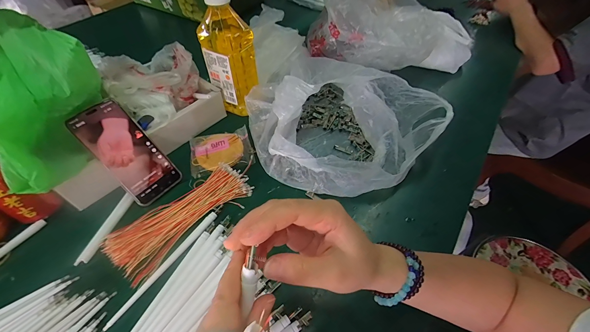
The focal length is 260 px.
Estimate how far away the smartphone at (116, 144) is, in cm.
40.8
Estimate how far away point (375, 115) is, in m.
0.421
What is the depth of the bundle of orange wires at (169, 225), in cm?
39.5
